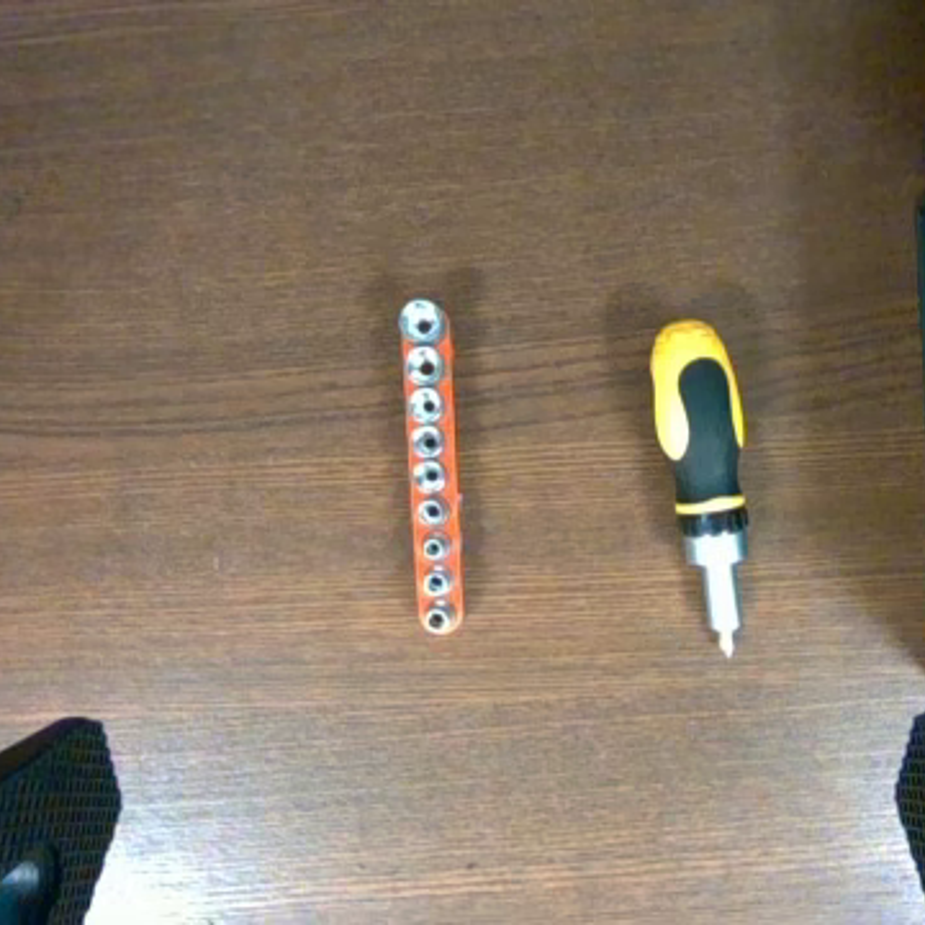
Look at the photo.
Q: What's the forward offset of the screwdriver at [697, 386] from the fingertips along the tool axis? Answer in centimetres. Number only.
A: 19.4
Q: How far laterally do the gripper fingers have to travel to be aligned with the screwdriver? Answer in centimetres. Number only. Count right as positive.
A: +6.2
